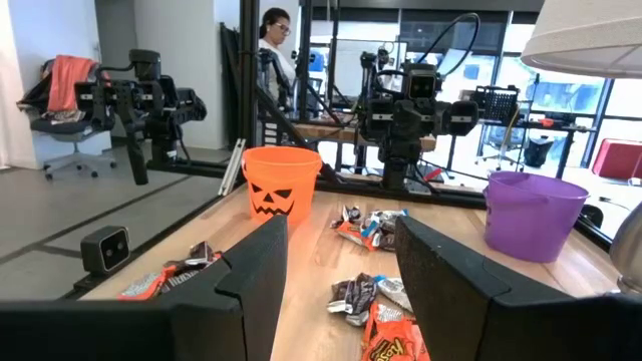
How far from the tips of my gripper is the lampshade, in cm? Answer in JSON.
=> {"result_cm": 21.5}
